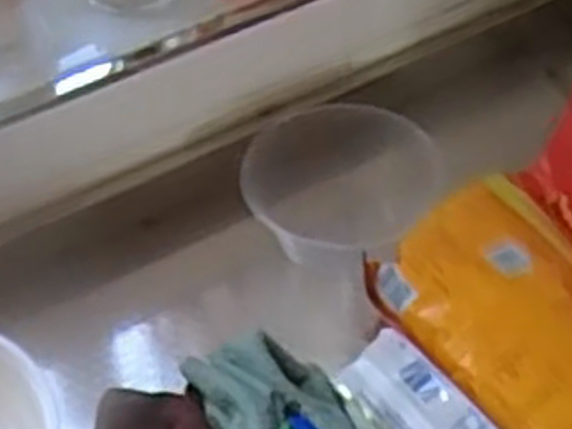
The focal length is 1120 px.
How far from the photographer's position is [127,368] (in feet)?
3.432

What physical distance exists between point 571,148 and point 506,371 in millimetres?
193

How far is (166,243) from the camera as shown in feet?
2.829

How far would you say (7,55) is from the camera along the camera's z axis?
0.758 metres

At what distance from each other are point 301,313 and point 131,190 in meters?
0.303

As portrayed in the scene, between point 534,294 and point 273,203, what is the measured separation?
207 millimetres

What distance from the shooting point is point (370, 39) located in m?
0.872

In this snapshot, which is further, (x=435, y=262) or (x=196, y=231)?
(x=196, y=231)

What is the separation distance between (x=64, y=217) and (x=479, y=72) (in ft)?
1.262

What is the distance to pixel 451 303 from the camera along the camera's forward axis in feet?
2.290

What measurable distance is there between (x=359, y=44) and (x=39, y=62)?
245mm

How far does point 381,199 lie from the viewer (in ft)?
2.733

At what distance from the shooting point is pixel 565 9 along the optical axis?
3.088 feet

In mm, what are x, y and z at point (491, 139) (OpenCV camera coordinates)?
(179, -65, 975)

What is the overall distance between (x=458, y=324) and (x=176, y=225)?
253 millimetres

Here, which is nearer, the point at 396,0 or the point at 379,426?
the point at 379,426

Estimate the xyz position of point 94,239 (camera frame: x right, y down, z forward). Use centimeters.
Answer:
(-14.3, 1.9, 84.7)

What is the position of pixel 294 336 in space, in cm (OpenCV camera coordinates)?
(0.9, 11.9, 109.2)

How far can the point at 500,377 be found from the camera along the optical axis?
0.667 metres

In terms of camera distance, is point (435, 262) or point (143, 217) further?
point (143, 217)

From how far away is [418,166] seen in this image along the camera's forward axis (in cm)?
82.5
